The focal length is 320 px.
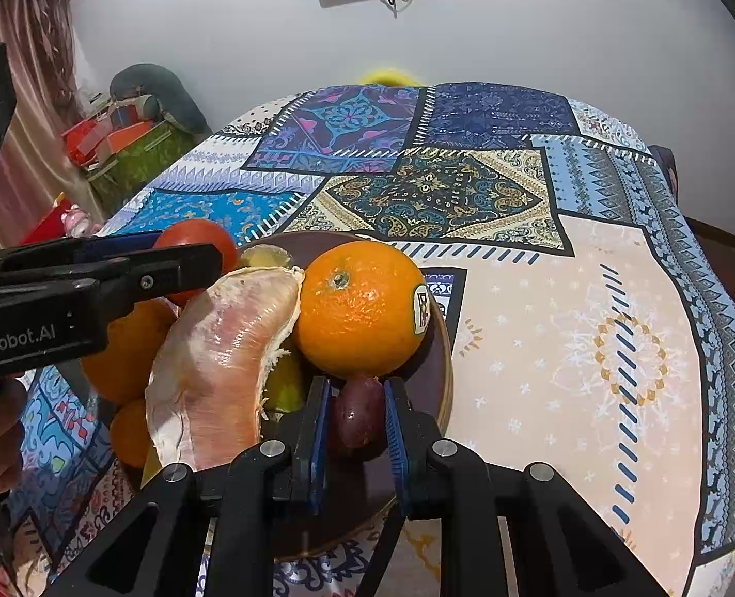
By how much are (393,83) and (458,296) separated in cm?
112.7

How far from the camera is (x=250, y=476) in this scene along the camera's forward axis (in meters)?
0.063

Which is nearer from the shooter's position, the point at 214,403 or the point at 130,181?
the point at 214,403

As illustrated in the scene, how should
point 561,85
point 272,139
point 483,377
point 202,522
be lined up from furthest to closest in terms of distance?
point 561,85 → point 272,139 → point 483,377 → point 202,522

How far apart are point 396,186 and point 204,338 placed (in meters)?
0.231

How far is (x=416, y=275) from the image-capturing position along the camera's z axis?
131 millimetres

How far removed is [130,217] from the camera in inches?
13.90

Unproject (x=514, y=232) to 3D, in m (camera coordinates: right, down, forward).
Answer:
(0.109, -0.050, 0.215)

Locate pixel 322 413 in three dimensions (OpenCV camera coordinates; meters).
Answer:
(-0.014, 0.035, 0.093)

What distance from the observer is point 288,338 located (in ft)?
0.415

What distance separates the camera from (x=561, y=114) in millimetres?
304

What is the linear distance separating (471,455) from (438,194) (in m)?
0.240

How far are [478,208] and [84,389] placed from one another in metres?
0.361

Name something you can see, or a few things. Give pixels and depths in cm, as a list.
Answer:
- big orange (363, 315): 12.0 cm
- small dark purple fruit (358, 416): 10.7 cm
- peeled pomelo segment (224, 362): 10.6 cm

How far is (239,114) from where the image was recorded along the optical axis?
1196 millimetres

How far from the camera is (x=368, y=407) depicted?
0.109 meters

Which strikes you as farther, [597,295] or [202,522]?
[597,295]

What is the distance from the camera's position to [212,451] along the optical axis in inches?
3.29
